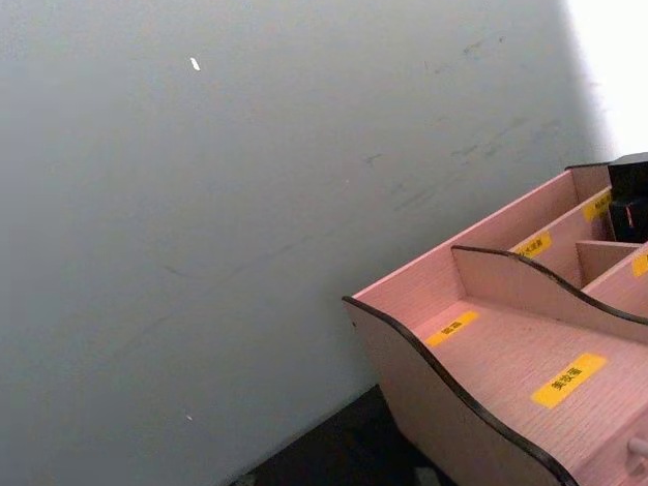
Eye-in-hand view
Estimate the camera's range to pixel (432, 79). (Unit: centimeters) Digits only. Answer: 40.7
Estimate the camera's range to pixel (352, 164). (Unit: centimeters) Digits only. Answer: 39.7
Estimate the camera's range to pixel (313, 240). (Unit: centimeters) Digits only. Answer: 39.7
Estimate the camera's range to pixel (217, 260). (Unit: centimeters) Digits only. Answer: 37.2
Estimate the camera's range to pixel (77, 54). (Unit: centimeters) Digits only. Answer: 31.0
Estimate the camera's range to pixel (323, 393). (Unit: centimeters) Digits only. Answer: 43.0
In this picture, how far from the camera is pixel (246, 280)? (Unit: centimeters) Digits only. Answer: 38.4
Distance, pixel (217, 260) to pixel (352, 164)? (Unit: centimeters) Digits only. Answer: 15.6
